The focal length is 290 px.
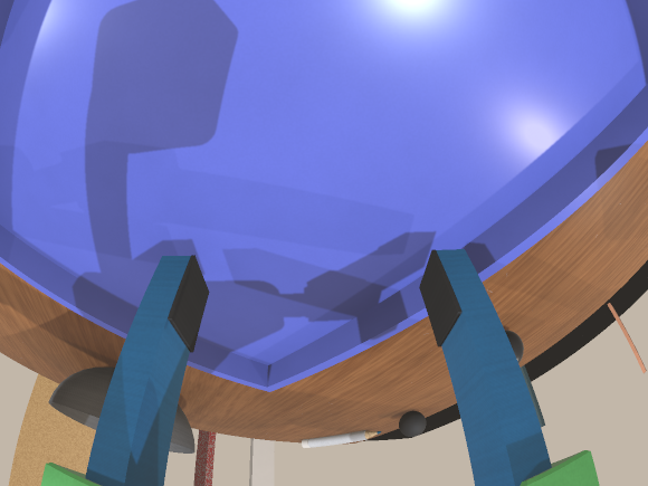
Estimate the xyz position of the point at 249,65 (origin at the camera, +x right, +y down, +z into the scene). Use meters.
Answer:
(-0.019, -0.046, 0.065)

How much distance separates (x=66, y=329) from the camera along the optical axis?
0.513ft

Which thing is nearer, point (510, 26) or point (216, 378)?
point (510, 26)

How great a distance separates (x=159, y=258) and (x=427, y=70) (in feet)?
0.39

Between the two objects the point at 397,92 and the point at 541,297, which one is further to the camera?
the point at 541,297

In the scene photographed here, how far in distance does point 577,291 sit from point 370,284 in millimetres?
177

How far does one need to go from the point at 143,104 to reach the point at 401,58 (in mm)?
74

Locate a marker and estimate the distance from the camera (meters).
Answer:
(339,439), 0.363 meters

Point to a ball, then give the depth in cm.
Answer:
[412,423], 28.3 cm

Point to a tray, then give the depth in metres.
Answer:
[294,136], 0.080 metres

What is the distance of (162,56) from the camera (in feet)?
0.19

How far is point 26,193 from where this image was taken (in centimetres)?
7.8

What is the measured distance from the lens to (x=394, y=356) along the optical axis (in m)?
0.19

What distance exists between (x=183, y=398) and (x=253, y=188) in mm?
259

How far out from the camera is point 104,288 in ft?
0.40

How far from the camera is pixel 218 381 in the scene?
0.21 meters

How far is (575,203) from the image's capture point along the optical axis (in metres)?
0.08

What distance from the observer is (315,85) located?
0.231 ft

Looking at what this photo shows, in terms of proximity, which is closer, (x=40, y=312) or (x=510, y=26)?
(x=510, y=26)

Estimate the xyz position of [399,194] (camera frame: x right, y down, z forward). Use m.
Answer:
(0.026, -0.016, 0.096)
